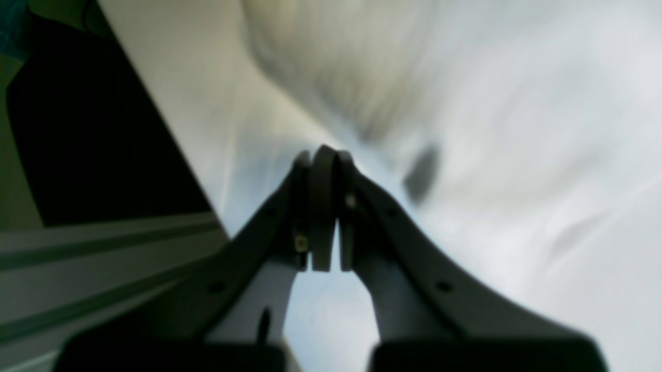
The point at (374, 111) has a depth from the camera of 15.5 centimetres.
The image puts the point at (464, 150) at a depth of 14.8 centimetres.
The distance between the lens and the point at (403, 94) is 15.2 centimetres.
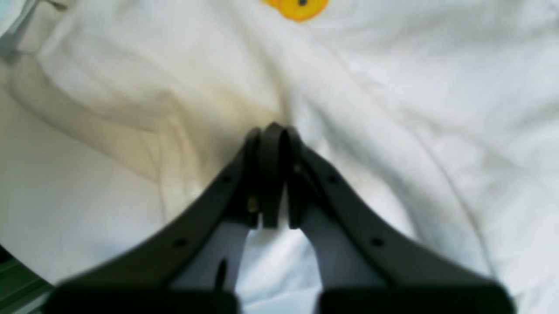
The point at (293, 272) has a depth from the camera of 15.1 centimetres.
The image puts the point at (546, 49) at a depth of 12.2 centimetres.
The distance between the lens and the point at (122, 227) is 16.2 centimetres.
